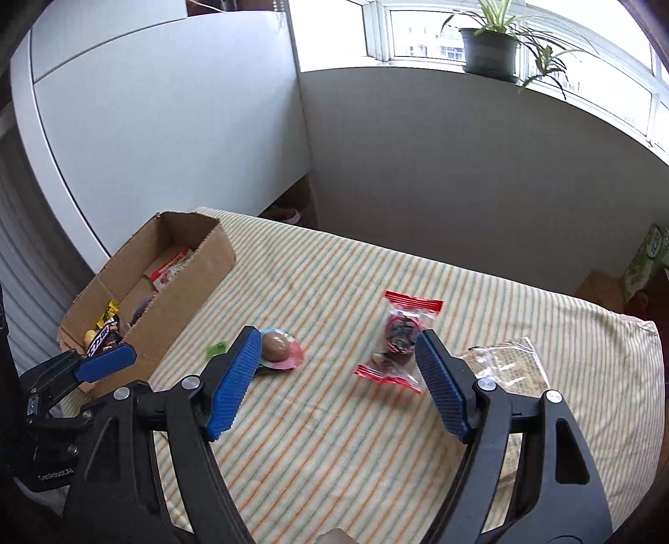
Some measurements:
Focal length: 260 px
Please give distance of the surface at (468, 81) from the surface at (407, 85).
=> Roughly 14.6 cm
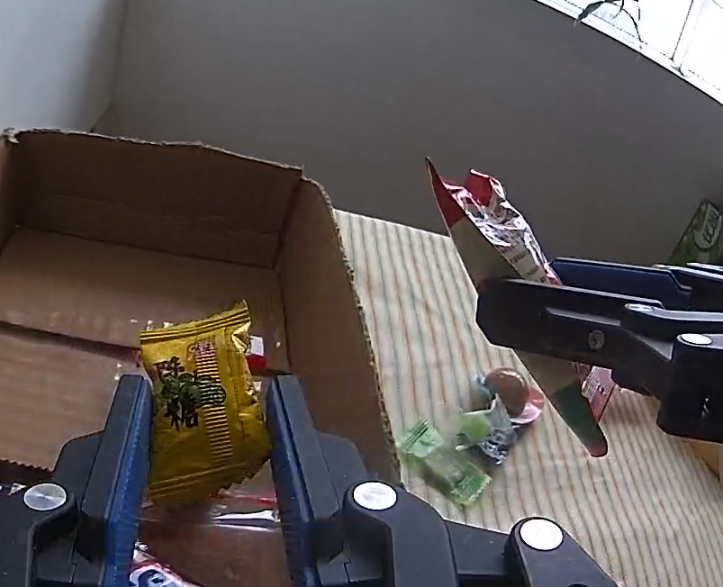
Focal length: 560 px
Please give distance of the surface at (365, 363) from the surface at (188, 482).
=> Roughly 9.3 cm
